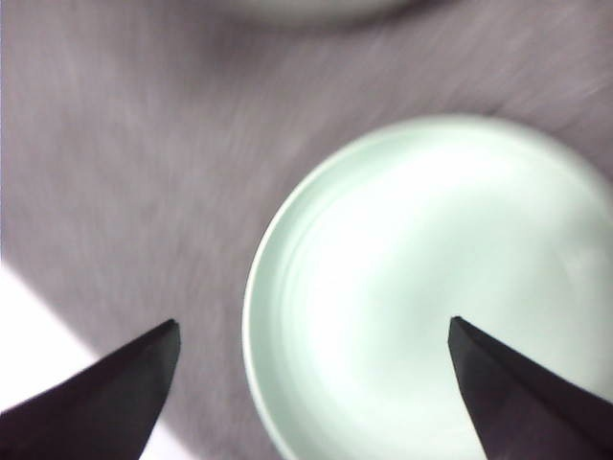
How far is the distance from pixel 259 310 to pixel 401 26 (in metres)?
0.18

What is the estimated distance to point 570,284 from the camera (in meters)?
0.23

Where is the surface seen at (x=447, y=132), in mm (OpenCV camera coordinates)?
(69, -50, 225)

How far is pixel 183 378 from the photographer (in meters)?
0.26

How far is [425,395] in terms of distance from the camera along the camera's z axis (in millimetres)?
233

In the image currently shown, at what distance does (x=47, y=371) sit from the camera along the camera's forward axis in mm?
270

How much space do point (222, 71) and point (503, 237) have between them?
0.19 meters

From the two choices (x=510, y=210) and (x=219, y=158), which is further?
(x=219, y=158)

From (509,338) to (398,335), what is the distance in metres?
0.06

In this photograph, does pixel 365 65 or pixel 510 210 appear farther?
pixel 365 65

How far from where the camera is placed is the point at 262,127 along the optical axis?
0.26m

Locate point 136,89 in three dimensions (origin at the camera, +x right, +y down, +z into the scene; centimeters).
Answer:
(-11.4, -8.9, 27.8)

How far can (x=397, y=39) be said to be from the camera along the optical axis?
25.6cm

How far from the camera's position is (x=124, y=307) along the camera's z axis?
0.27 meters

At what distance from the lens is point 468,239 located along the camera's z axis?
0.771ft

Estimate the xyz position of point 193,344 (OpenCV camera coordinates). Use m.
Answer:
(-0.072, 0.069, 0.259)

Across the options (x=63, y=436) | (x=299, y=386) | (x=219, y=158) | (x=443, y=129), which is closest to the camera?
(x=63, y=436)

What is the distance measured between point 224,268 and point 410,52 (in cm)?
16.9

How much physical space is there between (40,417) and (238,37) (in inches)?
9.82

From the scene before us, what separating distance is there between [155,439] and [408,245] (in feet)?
0.61

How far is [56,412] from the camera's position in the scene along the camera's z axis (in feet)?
0.23

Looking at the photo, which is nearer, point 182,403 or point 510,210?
point 510,210

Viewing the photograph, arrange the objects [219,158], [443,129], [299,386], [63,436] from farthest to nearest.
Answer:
[219,158]
[299,386]
[443,129]
[63,436]
